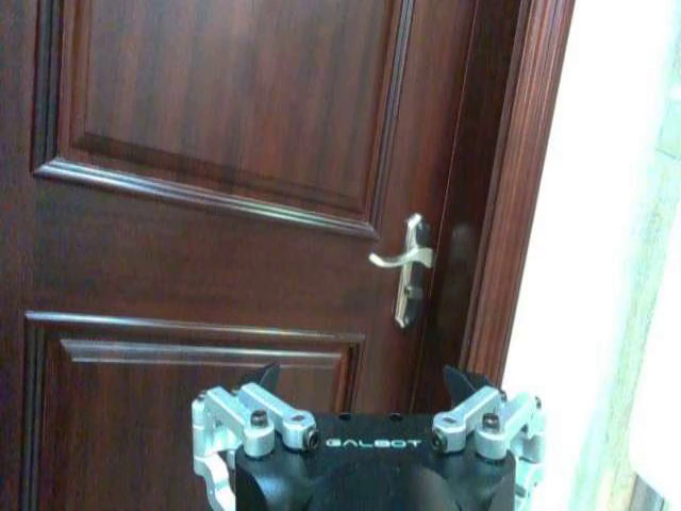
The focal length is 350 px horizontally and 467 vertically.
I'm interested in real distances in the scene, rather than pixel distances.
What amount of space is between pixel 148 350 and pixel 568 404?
0.703 metres

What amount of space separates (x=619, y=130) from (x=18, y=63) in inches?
32.75

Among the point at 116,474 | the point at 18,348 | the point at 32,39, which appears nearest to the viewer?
the point at 32,39

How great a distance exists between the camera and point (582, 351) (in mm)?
626

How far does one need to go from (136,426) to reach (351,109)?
437mm

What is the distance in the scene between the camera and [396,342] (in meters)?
0.580

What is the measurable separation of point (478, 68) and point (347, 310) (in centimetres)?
34.7

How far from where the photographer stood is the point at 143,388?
45.2 cm

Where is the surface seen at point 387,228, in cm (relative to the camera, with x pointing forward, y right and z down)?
(54.8, 6.9, -3.6)

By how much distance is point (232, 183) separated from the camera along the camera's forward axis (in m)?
0.457

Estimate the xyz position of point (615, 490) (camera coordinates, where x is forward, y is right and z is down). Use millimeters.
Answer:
(733, 580, 370)

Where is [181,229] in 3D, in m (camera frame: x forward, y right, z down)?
(0.441, -0.208, -0.028)

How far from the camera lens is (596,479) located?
69.9 cm

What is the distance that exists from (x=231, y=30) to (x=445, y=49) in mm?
320

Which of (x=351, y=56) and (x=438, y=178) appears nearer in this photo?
(x=351, y=56)

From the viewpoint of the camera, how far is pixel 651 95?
593mm

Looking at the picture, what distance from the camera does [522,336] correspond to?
0.565 m

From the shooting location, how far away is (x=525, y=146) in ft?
1.587

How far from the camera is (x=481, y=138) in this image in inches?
20.43

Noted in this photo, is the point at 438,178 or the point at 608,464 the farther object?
the point at 608,464

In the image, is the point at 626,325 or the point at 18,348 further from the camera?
the point at 626,325

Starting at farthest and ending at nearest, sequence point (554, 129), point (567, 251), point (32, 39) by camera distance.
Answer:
1. point (567, 251)
2. point (554, 129)
3. point (32, 39)

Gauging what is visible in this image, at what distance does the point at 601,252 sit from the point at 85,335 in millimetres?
796
